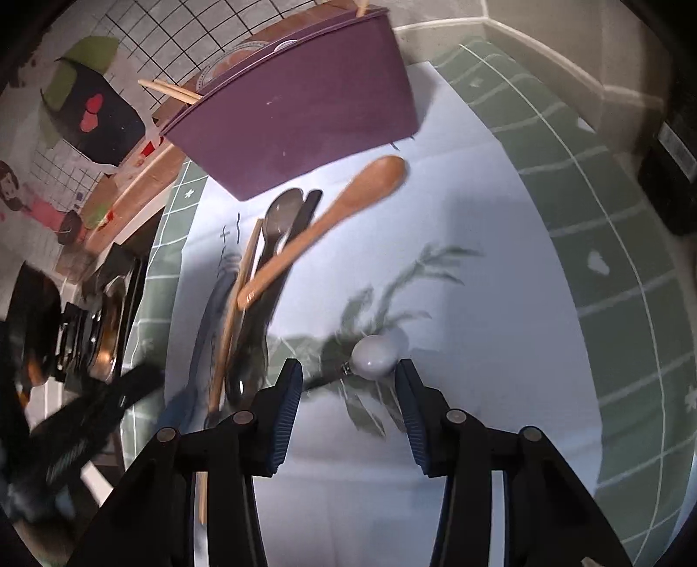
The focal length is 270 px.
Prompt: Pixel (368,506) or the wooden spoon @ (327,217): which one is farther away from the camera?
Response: The wooden spoon @ (327,217).

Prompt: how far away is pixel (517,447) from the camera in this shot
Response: 6.2 cm.

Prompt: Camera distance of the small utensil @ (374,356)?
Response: 11.9 cm.

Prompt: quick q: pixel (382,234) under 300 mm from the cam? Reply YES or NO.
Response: YES.

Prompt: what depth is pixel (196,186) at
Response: 28.0 cm.

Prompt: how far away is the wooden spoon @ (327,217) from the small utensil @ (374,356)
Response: 9.6 cm.

